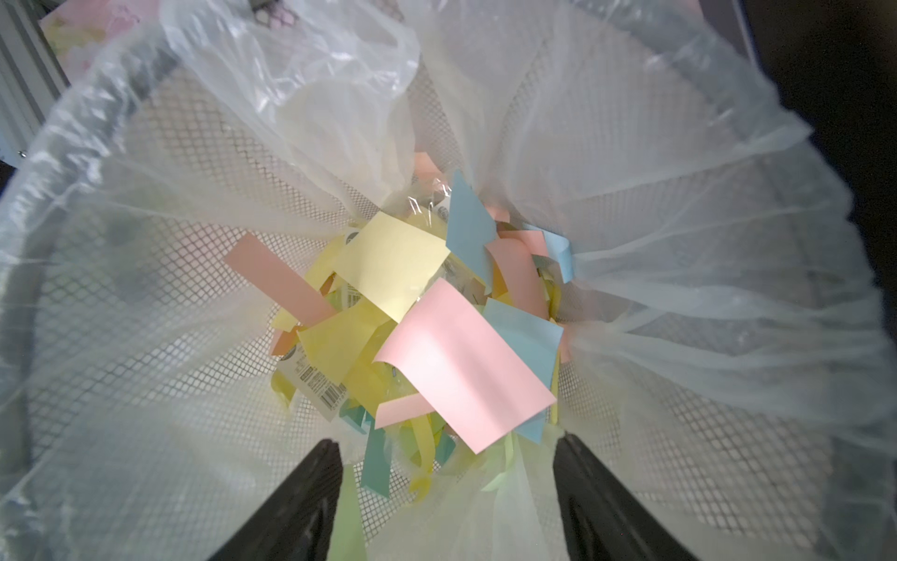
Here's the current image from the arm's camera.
how long the pink note at (x=250, y=258) in real life
In cm, please. Round it. Reply in plain English.
Answer:
The maximum extent of the pink note at (x=250, y=258) is roughly 6 centimetres.
Need depth of the pink note at (x=250, y=258) from the camera. In cm, please. Round it. Reply in plain English.
Answer:
Relative to the camera, the pink note at (x=250, y=258) sits at a depth of 15 centimetres.
From where this photo was taken, how far away is the pale yellow sticky note at (x=334, y=340)? In cm, please. Round it. Reply in plain English.
Answer:
In this image, the depth of the pale yellow sticky note at (x=334, y=340) is roughly 18 centimetres.
